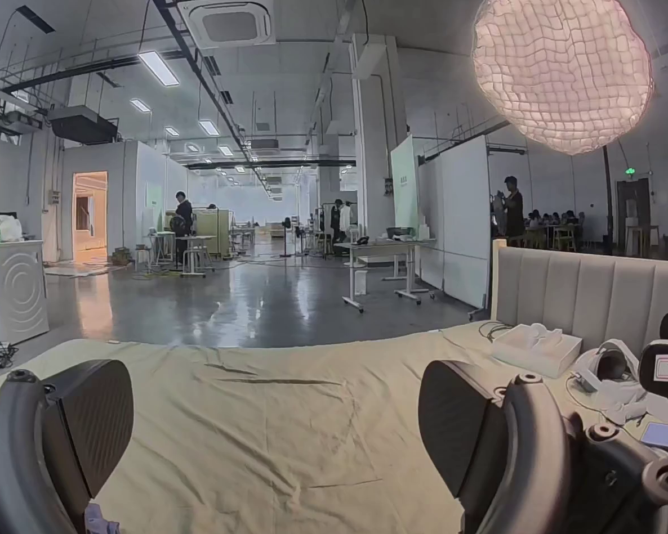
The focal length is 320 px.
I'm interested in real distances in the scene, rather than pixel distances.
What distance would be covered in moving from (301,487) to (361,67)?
573.0 cm

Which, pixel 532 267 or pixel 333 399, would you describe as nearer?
pixel 333 399

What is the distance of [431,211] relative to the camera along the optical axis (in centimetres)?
434.3

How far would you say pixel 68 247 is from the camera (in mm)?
5703

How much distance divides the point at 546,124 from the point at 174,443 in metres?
1.802

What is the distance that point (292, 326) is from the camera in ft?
10.284

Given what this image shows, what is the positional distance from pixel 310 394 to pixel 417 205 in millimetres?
3735

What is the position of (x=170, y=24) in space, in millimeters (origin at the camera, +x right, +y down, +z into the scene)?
(-2019, -3092, 2891)

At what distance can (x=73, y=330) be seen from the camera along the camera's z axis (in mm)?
2328

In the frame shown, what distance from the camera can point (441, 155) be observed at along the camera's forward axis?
386.6 cm

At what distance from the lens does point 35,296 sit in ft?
6.186

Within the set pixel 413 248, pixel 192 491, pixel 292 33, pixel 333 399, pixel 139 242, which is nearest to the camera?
pixel 192 491

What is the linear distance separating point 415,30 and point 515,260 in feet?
21.267

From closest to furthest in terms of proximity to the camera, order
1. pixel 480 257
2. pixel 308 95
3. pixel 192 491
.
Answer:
pixel 192 491 → pixel 480 257 → pixel 308 95

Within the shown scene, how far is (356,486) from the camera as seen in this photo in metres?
0.536

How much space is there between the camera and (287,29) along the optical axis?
5.258 metres

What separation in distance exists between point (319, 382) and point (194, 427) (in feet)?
1.353

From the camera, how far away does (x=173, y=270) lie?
5.745 metres

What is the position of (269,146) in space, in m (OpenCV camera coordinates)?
(-1.509, -2.896, 7.164)

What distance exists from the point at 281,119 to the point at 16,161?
6681mm

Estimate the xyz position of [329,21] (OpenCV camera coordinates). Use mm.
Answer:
(99, -4843, 5112)

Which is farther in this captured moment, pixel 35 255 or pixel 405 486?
pixel 35 255

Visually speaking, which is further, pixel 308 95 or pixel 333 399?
pixel 308 95
